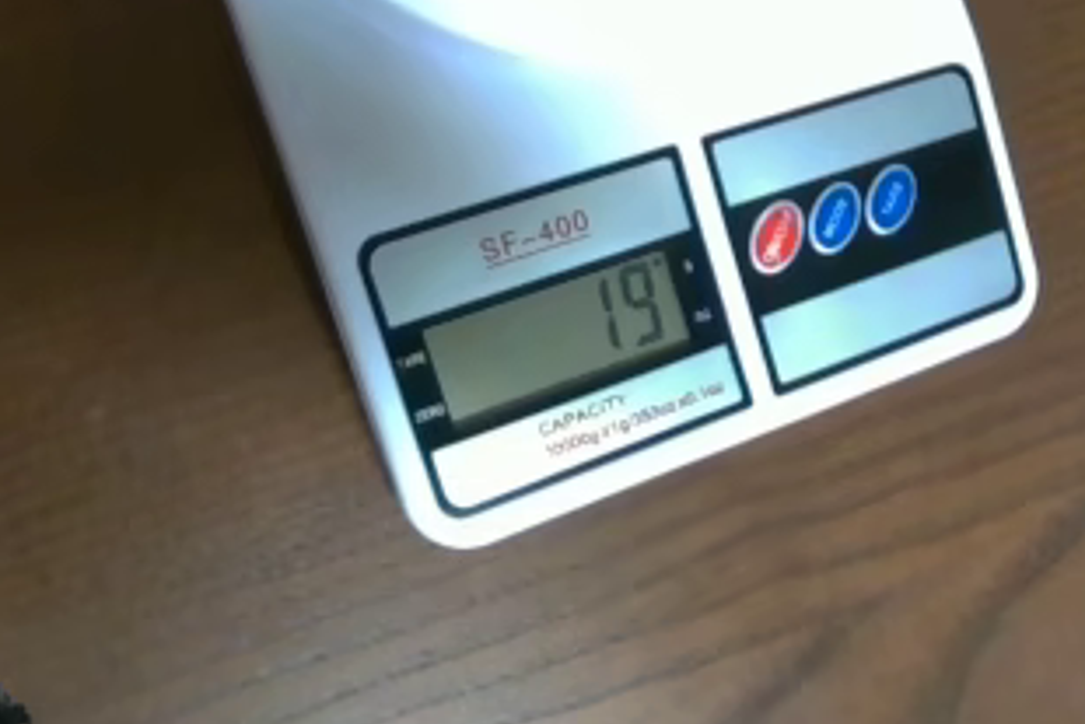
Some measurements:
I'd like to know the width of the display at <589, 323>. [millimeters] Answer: 18 millimeters
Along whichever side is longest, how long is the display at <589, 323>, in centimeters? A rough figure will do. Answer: 5 centimeters
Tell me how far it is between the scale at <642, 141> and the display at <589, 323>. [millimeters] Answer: 38 millimeters
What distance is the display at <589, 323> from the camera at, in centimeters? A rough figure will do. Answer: 22 centimeters
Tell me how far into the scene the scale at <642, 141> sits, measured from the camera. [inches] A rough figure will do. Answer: 9 inches
